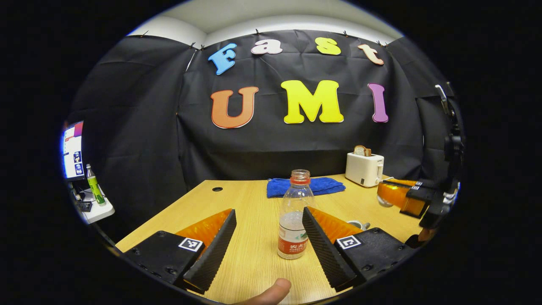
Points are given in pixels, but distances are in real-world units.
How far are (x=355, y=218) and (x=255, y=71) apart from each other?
91.7cm

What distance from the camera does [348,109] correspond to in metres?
0.62

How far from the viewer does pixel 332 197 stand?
0.45m

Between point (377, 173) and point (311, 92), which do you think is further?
point (311, 92)

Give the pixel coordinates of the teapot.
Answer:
(358,224)

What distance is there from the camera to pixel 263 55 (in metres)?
0.64

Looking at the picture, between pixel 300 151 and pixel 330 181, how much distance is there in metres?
0.23

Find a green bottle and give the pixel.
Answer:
(95, 186)

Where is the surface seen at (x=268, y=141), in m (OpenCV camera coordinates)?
(-0.008, -0.080, 0.671)

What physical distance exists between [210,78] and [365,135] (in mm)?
1043

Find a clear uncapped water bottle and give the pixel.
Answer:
(295, 216)

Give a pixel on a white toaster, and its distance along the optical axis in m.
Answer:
(364, 168), 0.491 m

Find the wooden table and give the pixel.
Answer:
[254, 262]

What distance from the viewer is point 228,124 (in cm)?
68.9

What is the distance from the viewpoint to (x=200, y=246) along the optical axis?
0.199 feet

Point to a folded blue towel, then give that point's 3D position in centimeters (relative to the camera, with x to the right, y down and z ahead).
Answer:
[326, 186], at (22.7, 14.1, 50.3)

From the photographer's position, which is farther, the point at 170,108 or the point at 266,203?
the point at 170,108

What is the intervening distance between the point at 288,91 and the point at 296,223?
685mm

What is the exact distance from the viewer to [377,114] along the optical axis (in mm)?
605

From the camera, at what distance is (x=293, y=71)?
0.63 metres

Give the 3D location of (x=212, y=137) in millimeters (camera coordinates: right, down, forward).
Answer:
(-319, -115, 693)

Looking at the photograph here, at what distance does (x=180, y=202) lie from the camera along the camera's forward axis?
1.339 feet

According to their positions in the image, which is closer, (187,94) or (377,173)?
(377,173)
